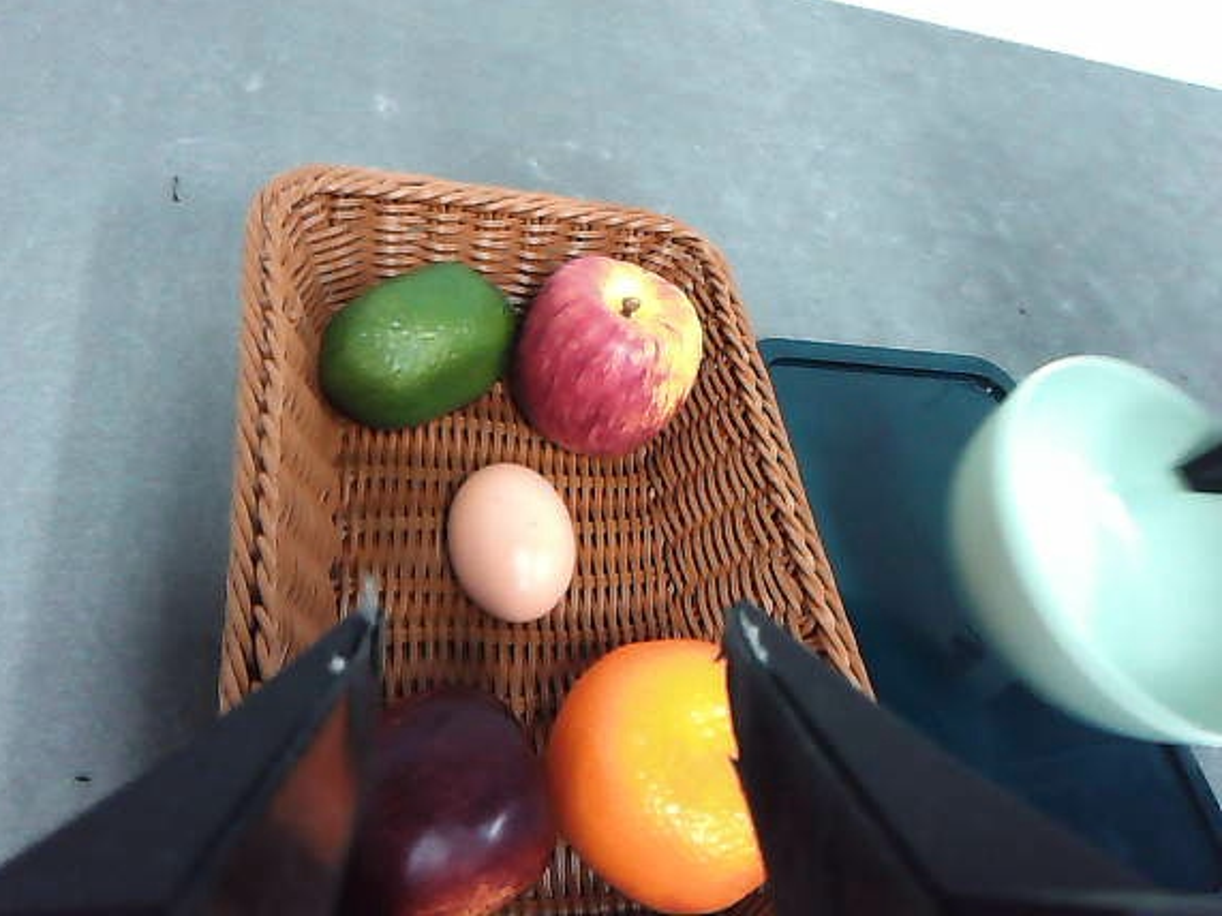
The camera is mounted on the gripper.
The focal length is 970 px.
If something is placed just left of the apple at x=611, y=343 in the picture, is it on the side of the apple that faces the green fruit at x=416, y=347?
A: yes B: no
-> A
Sweeping across the image from its right edge, which of the apple or the green fruit at x=416, y=347 would the gripper draw level with first?
A: the apple B: the green fruit
-> A
To crop the apple out of the photo while keeping the egg at x=510, y=536, which edge should you trim from: bottom or top?
A: bottom B: top
-> B
